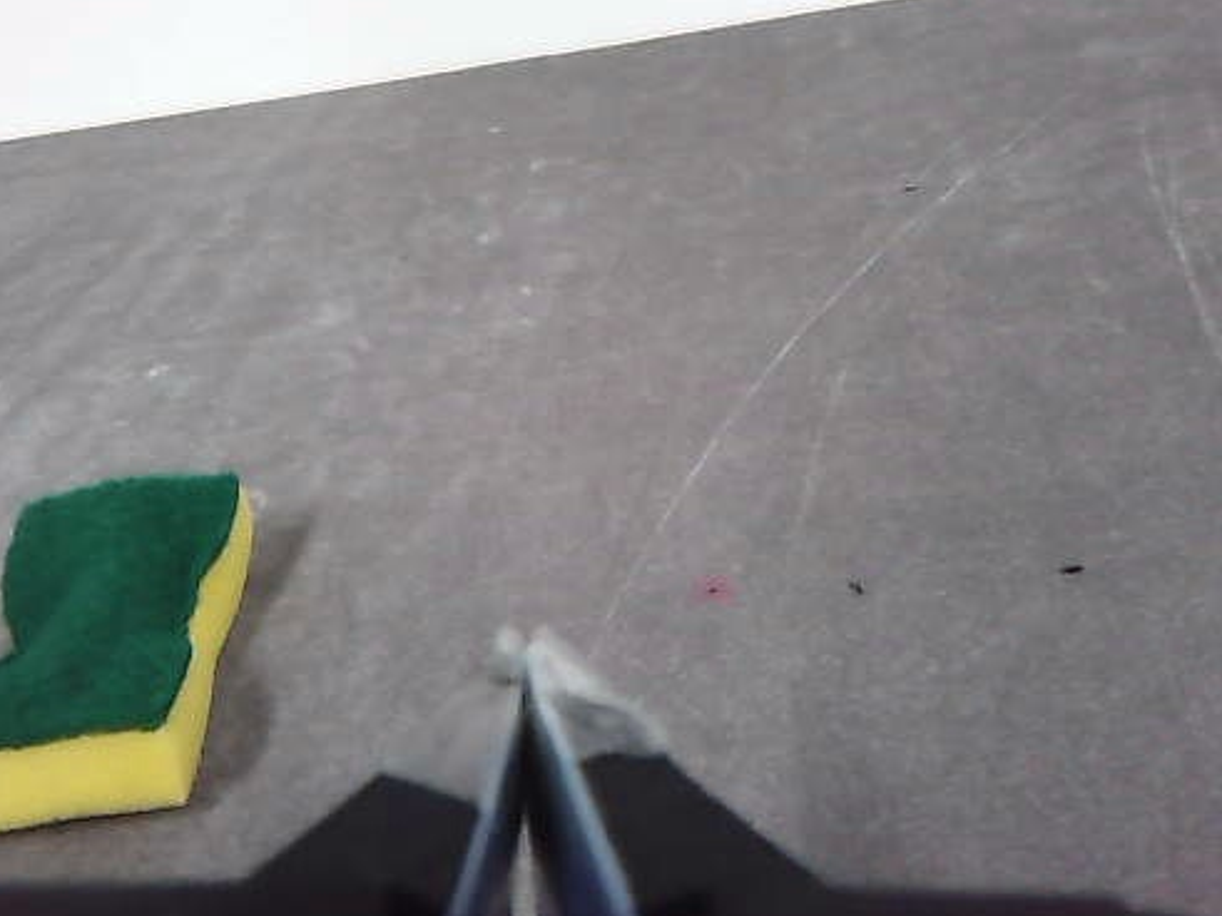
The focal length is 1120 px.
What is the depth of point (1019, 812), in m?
0.235
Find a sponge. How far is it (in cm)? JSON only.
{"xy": [85, 723], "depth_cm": 25.2}
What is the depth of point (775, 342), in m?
0.401
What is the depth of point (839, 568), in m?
0.302
